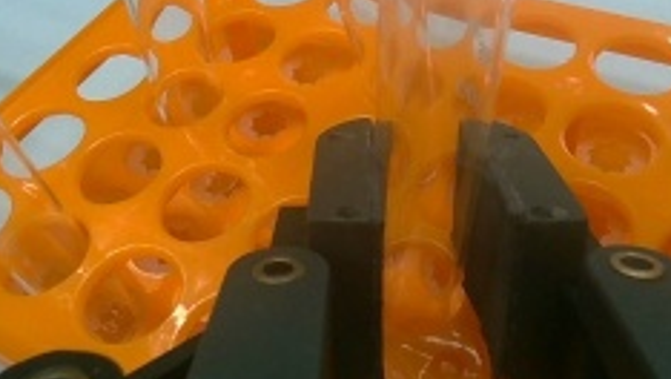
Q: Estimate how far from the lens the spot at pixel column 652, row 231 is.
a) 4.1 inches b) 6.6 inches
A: a
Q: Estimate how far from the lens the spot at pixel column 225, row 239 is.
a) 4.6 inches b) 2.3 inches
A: a
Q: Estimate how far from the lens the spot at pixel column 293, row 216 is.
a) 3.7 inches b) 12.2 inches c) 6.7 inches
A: a
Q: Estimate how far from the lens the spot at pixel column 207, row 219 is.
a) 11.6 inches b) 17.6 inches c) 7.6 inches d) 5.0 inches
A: d
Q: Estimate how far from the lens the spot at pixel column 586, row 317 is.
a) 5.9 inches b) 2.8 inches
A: b
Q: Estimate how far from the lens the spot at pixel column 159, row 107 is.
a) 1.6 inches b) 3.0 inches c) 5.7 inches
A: c
